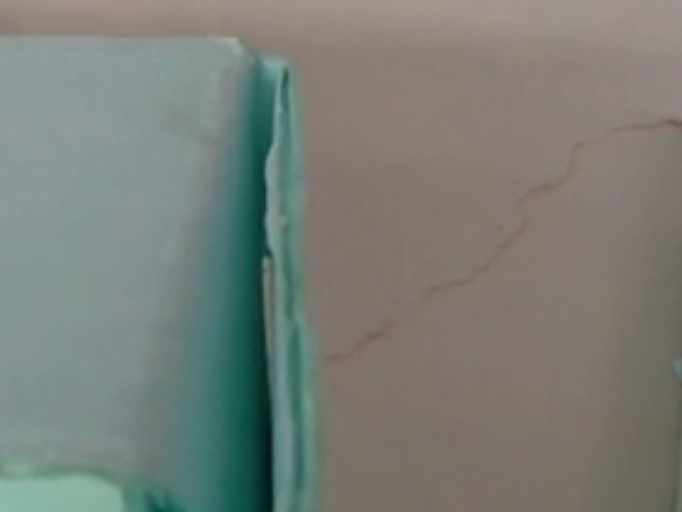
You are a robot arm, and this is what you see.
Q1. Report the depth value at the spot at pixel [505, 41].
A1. Approximately 28.0 cm.

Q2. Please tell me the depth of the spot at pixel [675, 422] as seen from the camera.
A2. Maybe 22.4 cm.

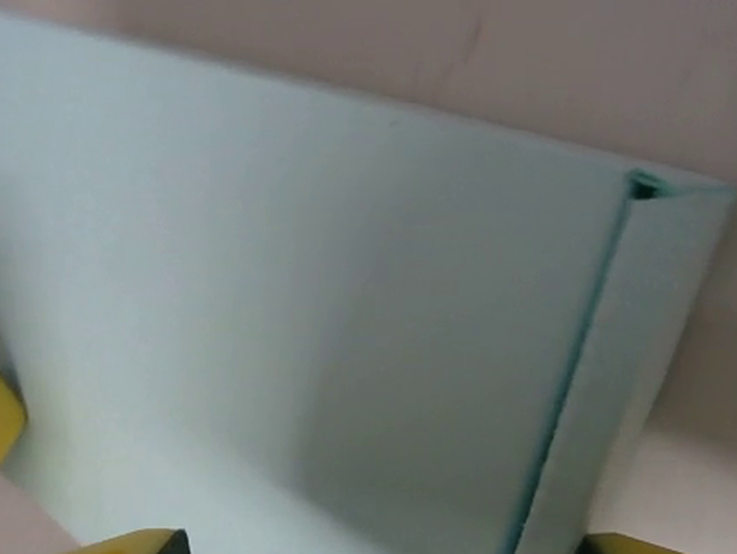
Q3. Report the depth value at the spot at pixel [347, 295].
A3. Approximately 10.1 cm.

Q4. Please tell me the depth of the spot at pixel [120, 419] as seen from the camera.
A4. Maybe 13.1 cm.

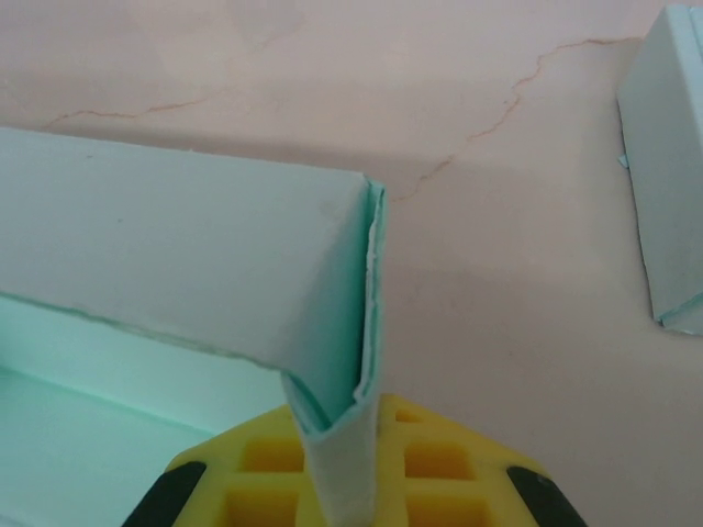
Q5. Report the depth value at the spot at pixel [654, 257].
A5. Approximately 14.4 cm.

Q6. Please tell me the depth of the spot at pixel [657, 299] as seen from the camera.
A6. Maybe 14.1 cm.

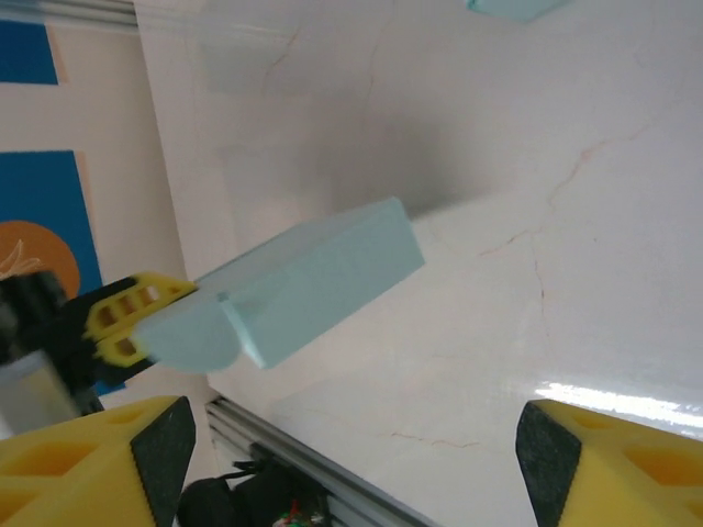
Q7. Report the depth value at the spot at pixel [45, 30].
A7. Approximately 70.4 cm.

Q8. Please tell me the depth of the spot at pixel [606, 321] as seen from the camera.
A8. Maybe 21.2 cm.

